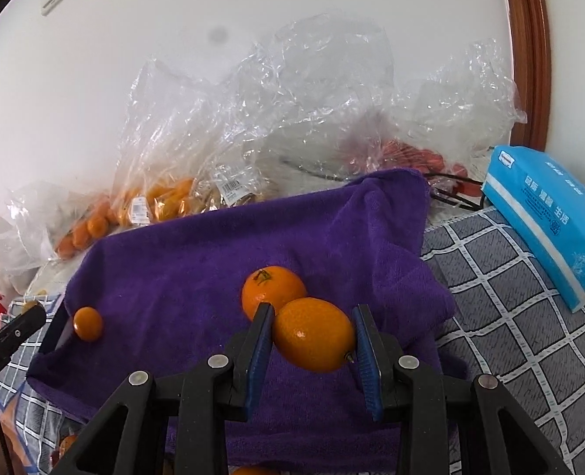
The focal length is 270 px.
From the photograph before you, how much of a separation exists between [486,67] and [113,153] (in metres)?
0.58

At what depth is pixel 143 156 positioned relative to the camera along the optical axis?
0.33 meters

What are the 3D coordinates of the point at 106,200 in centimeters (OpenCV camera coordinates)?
(-33.4, -6.8, 39.5)

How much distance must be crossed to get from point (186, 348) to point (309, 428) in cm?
10.7

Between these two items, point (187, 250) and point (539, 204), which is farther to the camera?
point (187, 250)

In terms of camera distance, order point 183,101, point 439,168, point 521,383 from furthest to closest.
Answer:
point 183,101 → point 439,168 → point 521,383

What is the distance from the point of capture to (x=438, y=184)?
0.25 meters

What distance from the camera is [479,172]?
0.27 meters

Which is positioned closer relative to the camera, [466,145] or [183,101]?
[466,145]

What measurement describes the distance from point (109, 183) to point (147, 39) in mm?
265

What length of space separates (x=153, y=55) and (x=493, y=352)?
514 millimetres

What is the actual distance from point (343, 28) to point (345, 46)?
1.8 cm

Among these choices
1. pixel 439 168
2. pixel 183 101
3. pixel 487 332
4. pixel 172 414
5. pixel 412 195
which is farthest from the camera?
pixel 183 101

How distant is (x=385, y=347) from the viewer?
8.2 cm

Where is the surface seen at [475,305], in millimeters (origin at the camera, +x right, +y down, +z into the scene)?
(128, 48, 153)

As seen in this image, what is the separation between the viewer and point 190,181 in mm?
342

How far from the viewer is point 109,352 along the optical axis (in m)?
0.18

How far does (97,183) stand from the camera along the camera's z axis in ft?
1.36

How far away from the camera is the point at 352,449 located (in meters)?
0.09

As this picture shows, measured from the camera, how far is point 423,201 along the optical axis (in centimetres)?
22.6

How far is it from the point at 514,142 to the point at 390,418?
527 mm

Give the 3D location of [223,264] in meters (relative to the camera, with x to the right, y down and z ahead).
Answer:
(-0.064, 0.024, 0.241)

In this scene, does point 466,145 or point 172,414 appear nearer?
point 172,414
